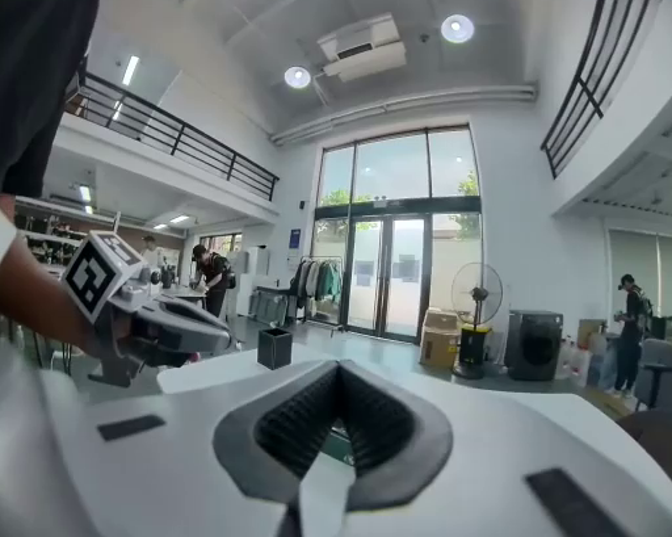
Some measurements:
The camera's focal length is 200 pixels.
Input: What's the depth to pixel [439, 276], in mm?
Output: Estimated at 3381 mm.
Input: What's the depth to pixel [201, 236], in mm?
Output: Estimated at 6589 mm.
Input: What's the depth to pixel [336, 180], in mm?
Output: Estimated at 4629 mm.
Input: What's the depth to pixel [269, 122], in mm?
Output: Estimated at 4642 mm.
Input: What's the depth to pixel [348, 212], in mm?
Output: Estimated at 4329 mm.
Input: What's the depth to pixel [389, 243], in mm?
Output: Estimated at 3882 mm.
